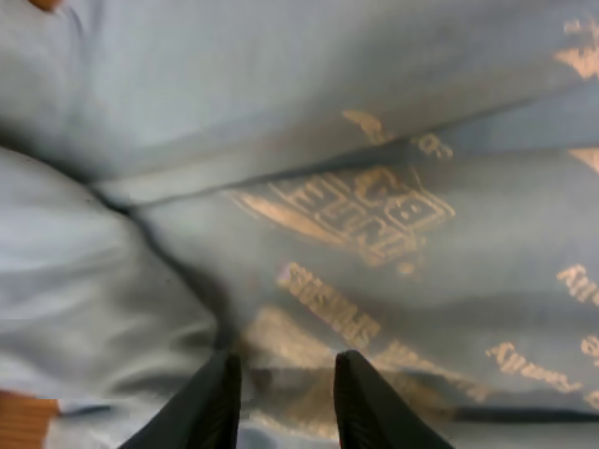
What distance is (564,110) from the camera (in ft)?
0.463

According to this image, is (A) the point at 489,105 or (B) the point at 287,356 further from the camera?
(B) the point at 287,356

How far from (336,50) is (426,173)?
56 millimetres

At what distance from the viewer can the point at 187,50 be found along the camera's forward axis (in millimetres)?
157

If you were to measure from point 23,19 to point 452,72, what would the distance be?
0.174 meters

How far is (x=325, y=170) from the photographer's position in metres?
0.158

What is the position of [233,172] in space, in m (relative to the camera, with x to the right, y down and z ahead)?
(-0.027, -0.021, 0.163)

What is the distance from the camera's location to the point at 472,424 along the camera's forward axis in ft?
0.548

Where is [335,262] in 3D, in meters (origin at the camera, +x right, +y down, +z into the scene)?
(0.014, 0.015, 0.164)

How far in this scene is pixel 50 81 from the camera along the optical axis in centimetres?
16.8

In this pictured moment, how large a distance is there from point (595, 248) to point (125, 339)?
201 mm

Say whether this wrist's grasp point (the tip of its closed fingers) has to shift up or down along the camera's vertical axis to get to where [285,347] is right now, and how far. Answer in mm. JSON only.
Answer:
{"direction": "down", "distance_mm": 19}

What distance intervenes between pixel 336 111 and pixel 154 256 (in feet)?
0.352

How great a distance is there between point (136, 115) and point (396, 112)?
104 mm

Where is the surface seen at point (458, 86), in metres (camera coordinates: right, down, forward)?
(0.056, -0.049, 0.145)

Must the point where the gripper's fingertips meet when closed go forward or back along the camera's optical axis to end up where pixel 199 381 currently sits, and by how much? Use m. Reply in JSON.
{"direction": "back", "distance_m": 0.020}

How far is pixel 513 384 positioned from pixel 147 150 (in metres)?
0.177

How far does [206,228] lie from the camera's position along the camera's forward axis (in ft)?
0.577

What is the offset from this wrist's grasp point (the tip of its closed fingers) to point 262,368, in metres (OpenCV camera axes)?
(-0.013, 0.030, 0.085)

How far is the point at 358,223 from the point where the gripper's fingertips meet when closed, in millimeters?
78

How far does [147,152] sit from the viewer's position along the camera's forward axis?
0.168m

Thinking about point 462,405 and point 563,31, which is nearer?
point 563,31

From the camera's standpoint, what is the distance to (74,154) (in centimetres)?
17.3

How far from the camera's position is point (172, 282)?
0.190m
